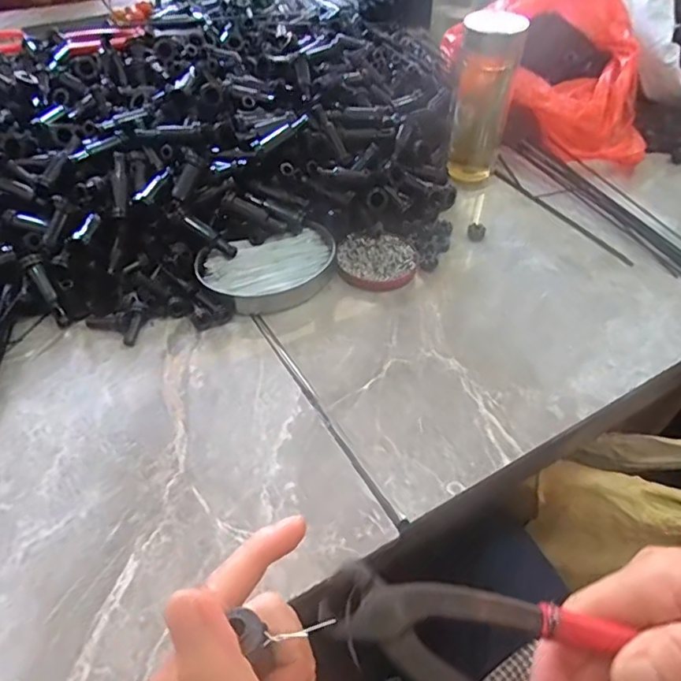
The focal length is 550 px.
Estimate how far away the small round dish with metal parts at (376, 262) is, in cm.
56.0
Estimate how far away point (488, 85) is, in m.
0.59
